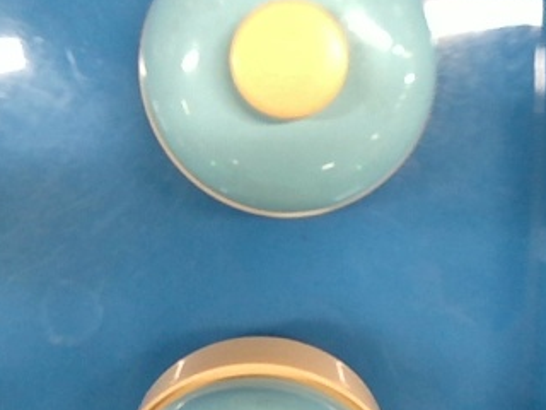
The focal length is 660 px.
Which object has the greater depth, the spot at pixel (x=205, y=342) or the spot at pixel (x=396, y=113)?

spot at pixel (x=205, y=342)

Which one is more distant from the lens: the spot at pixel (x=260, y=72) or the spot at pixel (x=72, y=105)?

spot at pixel (x=72, y=105)

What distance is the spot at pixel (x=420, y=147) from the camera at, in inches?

6.0

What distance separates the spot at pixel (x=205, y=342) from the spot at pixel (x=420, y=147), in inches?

2.7

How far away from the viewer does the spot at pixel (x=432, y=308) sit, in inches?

6.2

